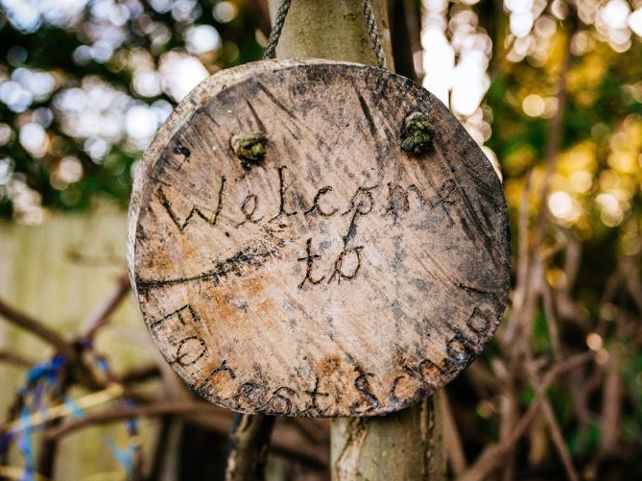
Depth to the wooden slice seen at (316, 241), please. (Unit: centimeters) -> It's roughly 51.1 cm from the lens.
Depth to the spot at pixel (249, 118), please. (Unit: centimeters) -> It's roughly 49.4 cm from the lens.
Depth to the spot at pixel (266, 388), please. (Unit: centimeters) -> It's roughly 51.0 cm from the lens.
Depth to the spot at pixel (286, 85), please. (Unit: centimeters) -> It's roughly 49.4 cm from the lens.
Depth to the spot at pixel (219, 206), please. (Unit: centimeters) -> It's roughly 49.8 cm from the lens.
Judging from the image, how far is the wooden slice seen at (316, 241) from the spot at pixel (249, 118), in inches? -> Around 3.5 in.
